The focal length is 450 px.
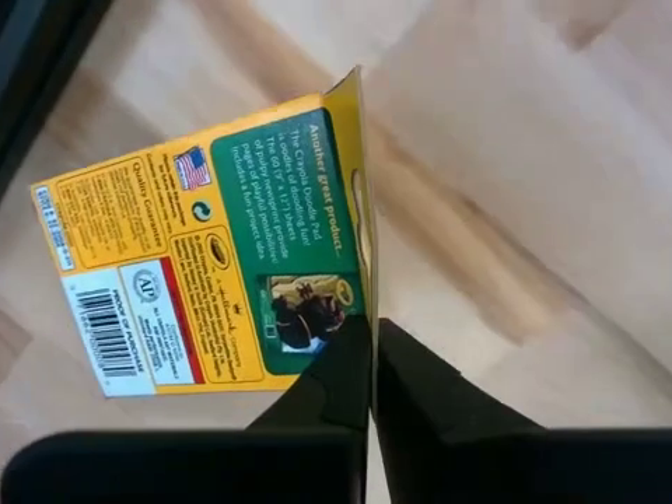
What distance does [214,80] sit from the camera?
5.12 inches

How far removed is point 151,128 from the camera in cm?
13.5

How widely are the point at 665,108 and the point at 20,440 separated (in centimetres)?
24.8

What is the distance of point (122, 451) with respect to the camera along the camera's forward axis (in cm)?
3.5

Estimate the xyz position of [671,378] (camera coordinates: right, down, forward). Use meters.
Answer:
(0.109, 0.041, 0.148)

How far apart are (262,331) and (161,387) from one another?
44mm

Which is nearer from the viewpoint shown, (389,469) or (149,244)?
(389,469)

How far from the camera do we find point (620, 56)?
0.12 meters

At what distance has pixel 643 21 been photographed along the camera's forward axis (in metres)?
0.12

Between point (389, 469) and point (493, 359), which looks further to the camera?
point (493, 359)

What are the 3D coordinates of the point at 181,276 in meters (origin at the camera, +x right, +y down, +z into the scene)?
(-0.043, 0.007, 0.125)

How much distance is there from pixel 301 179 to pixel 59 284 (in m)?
0.10

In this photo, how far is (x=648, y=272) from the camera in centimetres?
13.8

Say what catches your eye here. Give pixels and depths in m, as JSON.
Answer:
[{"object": "flat yellow-orange crayon box", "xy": [226, 259], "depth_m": 0.120}]

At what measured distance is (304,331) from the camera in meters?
0.12

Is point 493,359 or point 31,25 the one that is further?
point 493,359

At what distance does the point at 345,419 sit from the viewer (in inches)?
2.39

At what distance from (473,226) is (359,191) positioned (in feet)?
0.16
